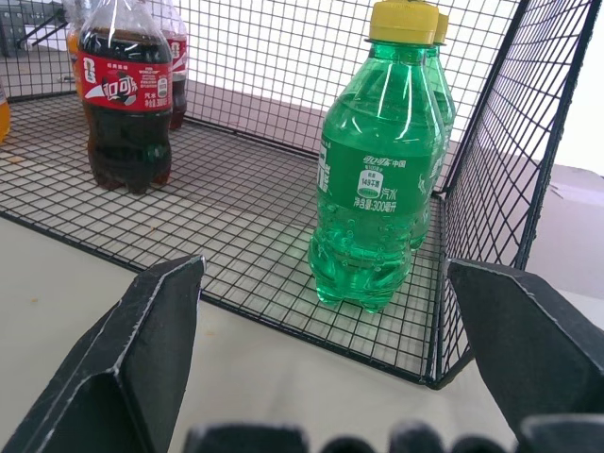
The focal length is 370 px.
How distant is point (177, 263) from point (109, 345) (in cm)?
2.6

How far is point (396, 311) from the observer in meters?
0.228

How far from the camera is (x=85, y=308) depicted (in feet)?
0.612

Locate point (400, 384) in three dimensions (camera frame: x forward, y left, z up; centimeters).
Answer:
(18.0, -5.0, -7.7)

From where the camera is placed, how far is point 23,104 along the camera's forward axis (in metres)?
0.409

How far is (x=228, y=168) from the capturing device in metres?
0.363

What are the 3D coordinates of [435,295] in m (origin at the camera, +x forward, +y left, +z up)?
(0.246, -0.091, -0.046)

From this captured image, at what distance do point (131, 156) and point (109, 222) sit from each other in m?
0.053

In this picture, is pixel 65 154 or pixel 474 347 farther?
pixel 65 154

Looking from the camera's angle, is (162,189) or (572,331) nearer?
(572,331)

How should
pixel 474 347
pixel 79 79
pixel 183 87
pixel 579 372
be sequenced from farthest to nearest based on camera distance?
1. pixel 183 87
2. pixel 79 79
3. pixel 474 347
4. pixel 579 372

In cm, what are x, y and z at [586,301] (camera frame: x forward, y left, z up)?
(27.1, -21.3, -5.5)

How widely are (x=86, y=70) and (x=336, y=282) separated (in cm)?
21.6

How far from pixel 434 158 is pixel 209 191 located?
0.196 meters

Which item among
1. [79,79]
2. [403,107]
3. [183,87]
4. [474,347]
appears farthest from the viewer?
[183,87]

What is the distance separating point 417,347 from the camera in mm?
204

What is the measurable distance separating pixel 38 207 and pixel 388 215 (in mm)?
235

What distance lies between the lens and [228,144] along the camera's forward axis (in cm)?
41.2

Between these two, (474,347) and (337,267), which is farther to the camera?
(337,267)

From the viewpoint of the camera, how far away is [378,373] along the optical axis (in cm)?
18.5

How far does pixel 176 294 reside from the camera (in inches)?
3.23

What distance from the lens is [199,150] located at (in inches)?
15.17

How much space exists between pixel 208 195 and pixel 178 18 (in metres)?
0.208
